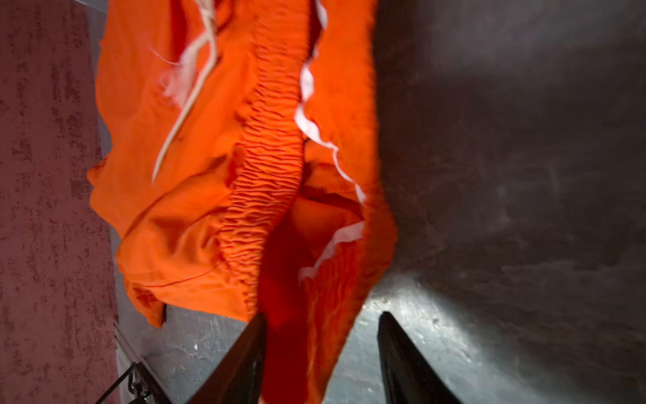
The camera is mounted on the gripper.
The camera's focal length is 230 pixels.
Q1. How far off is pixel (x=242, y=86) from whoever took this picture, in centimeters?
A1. approx. 15.2 cm

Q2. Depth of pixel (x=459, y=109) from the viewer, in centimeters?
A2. approx. 9.3 cm

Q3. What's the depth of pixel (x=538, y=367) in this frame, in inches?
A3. approx. 3.3 in

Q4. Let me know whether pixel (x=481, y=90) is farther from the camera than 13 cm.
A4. nope

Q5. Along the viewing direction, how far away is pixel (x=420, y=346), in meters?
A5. approx. 0.111 m

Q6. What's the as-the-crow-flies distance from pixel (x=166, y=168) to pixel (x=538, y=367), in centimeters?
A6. approx. 27.3 cm

